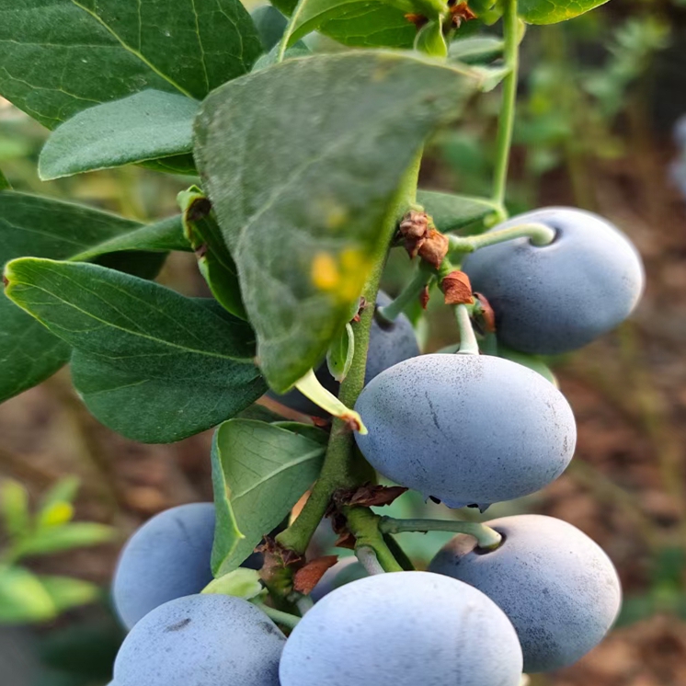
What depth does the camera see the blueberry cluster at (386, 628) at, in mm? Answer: 108
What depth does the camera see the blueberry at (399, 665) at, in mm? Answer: 108
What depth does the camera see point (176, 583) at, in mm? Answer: 131
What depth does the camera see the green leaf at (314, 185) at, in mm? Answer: 90
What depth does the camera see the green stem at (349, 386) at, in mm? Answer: 117
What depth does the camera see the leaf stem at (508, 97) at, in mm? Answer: 128
